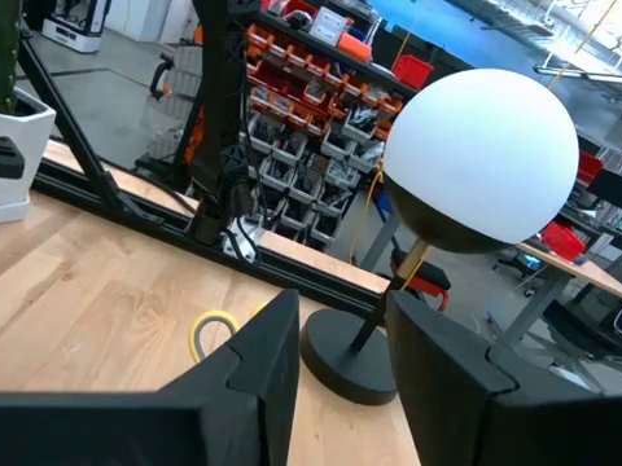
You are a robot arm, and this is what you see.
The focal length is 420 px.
gripper lateral delta to the white lamp globe - Right by 16 cm
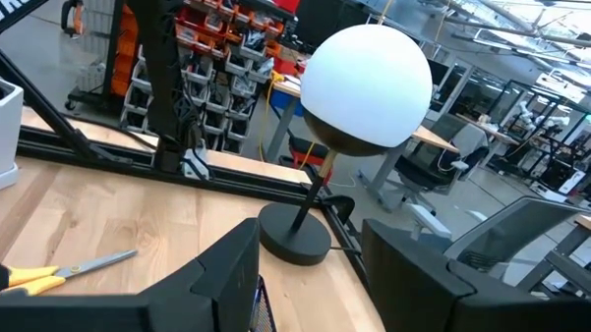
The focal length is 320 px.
gripper lateral delta to the yellow-handled scissors - Left by 29 cm
